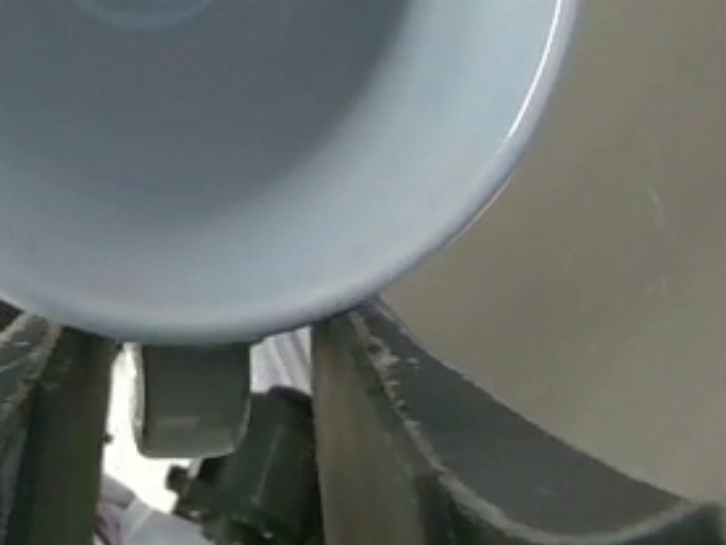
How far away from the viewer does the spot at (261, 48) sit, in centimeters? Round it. ~13 cm
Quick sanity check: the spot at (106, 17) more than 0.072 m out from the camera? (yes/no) yes
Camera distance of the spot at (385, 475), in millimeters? ~79 mm
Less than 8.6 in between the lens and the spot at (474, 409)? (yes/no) yes
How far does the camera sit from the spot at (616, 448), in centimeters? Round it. ~56 cm
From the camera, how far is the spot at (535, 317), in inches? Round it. ~26 in
